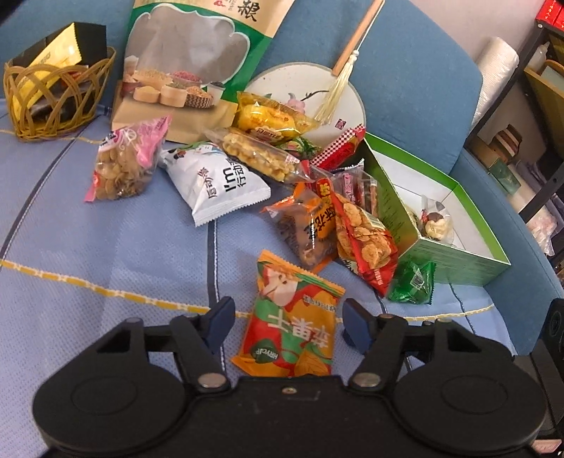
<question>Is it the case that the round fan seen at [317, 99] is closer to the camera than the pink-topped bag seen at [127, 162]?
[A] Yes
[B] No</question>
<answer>B</answer>
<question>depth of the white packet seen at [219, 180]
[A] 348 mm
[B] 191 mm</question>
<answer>B</answer>
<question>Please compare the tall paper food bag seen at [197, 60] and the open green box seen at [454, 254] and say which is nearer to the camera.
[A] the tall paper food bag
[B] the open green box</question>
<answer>A</answer>
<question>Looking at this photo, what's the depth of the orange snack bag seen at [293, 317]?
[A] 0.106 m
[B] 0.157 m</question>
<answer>B</answer>
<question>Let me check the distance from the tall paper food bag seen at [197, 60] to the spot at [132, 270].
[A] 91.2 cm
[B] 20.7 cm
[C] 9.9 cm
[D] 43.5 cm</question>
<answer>B</answer>
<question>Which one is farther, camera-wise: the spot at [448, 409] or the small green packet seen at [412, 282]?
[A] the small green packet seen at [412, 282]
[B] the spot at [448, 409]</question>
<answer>A</answer>
